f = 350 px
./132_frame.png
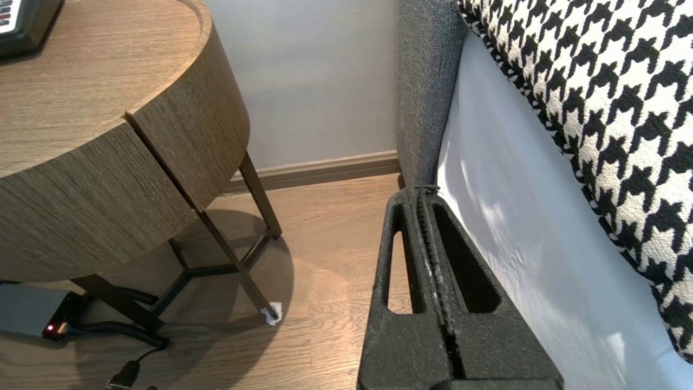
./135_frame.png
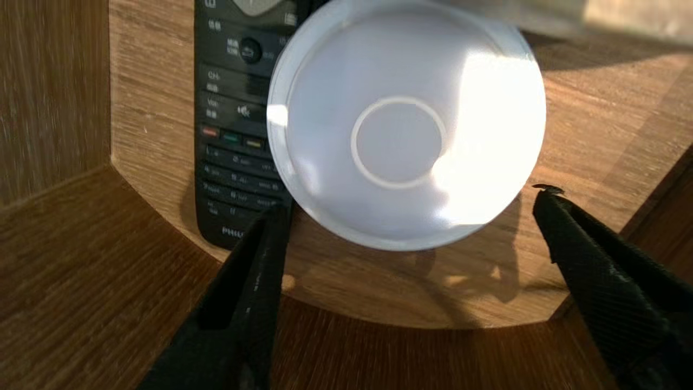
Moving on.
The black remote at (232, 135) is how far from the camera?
14.8 cm
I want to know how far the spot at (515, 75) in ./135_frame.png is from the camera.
10.2 cm
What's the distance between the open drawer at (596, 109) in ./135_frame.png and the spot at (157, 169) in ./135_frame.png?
20.8 cm
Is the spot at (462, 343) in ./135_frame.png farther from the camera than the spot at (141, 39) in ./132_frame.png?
nope
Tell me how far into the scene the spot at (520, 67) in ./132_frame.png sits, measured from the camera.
28.3 cm
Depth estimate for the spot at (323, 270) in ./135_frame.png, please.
19.8 cm
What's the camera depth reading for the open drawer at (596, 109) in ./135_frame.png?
14.3 cm
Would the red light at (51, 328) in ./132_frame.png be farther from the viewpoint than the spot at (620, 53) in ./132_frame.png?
yep
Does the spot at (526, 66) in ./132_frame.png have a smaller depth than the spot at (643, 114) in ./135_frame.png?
nope
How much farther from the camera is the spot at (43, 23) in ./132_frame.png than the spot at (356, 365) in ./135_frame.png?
26.6 cm
